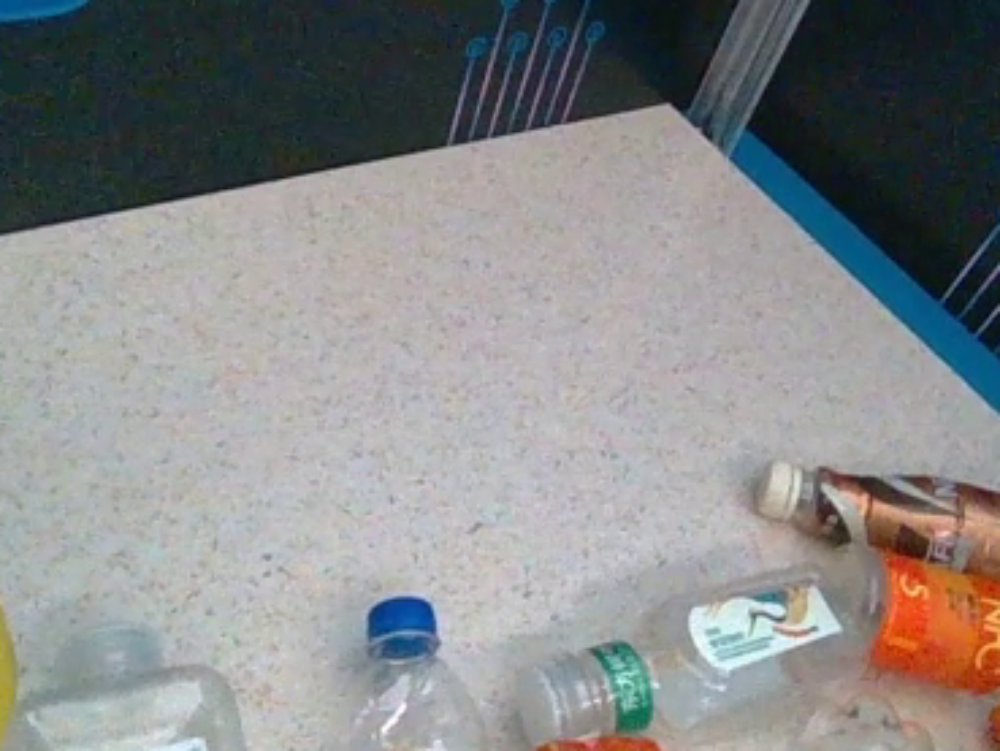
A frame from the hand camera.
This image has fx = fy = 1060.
Prompt: To slide the white-capped bottle at 738,646 away from the centre of the photo, which side of it should I push, right or left?
Response: left

Prompt: If a spotlight crossed the photo starting at the left edge, would it light the white-capped bottle at 738,646 before or after lighting the centre?
Response: after

